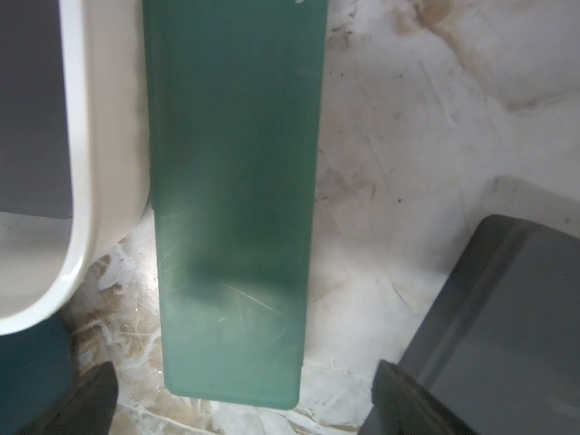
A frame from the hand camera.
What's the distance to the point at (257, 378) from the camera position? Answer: 5.1 inches
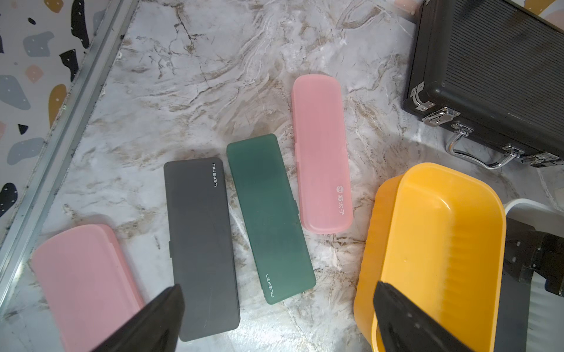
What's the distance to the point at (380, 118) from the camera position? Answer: 12.8 inches
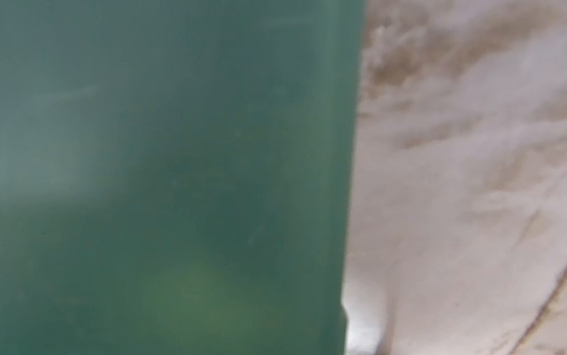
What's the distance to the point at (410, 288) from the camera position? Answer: 3.6 inches
